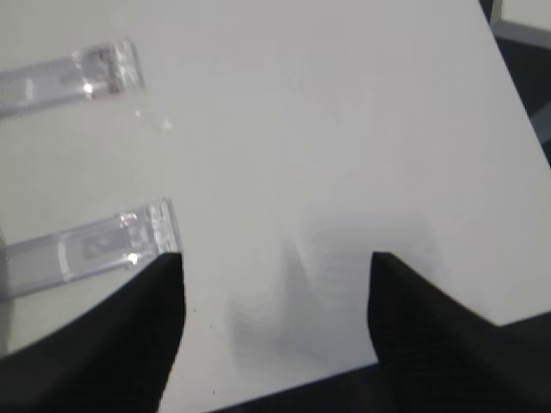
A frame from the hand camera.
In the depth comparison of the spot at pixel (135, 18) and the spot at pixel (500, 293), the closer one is the spot at pixel (500, 293).
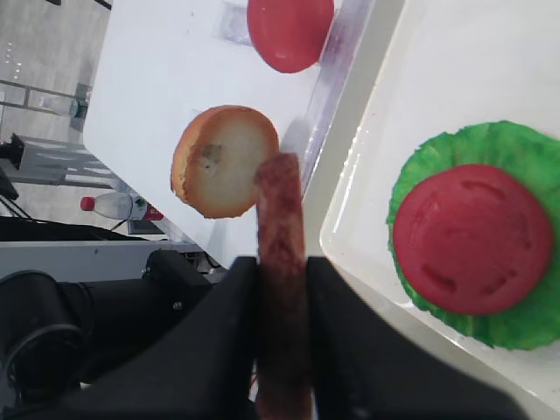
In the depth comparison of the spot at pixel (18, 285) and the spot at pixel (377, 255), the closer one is the spot at pixel (377, 255).
